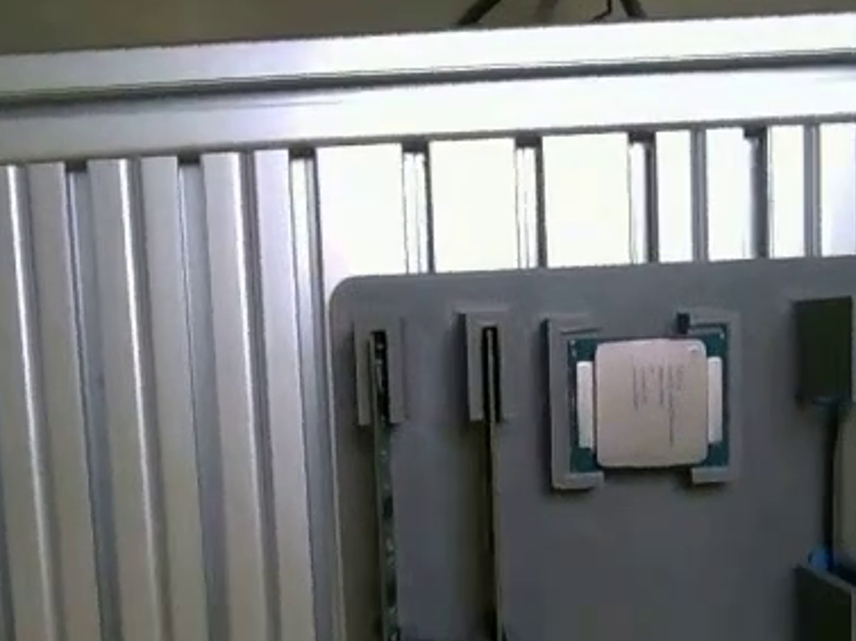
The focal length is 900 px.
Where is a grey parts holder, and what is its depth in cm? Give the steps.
Position in the image: (609, 580)
Edges: (342, 519), (826, 500)
Span in pixels = sqrt((826 - 342)^2 + (519 - 500)^2) = 484 px
True span: about 17.2 cm
Distance = focal length * true span / span in pixels = 900 * 17.2 / 484 = 32.0 cm
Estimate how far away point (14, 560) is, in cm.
32.8
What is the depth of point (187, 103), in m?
0.315
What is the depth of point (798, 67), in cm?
31.3
